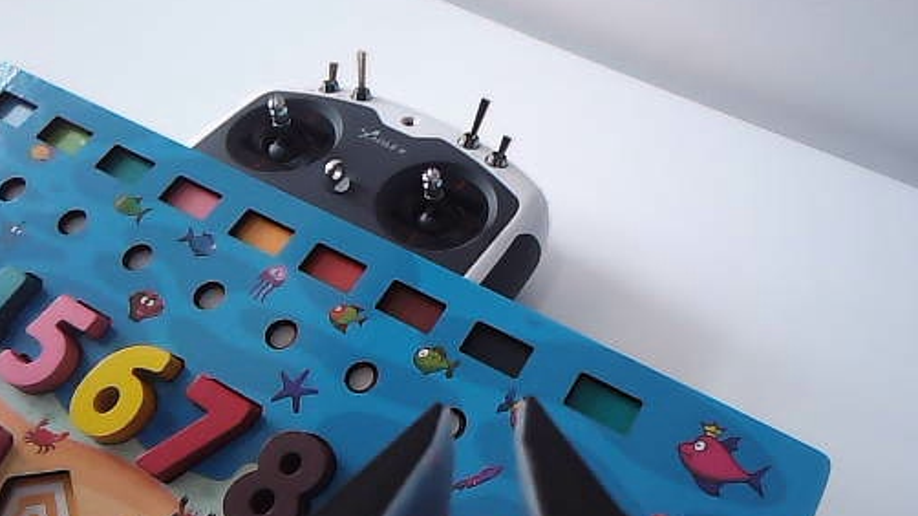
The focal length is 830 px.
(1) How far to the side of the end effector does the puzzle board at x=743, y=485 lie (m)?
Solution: 0.079m to the right
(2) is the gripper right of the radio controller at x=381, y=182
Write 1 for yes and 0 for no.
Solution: 1
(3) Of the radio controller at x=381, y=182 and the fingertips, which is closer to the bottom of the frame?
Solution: the fingertips
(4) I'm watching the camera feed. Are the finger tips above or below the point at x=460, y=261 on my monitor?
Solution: below
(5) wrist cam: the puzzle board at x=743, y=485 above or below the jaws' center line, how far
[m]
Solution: 0.100m down
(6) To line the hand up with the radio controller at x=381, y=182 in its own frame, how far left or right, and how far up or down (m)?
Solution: 0.060m to the left; 0.038m down
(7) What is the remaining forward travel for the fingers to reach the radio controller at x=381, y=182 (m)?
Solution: approximately 0.246m
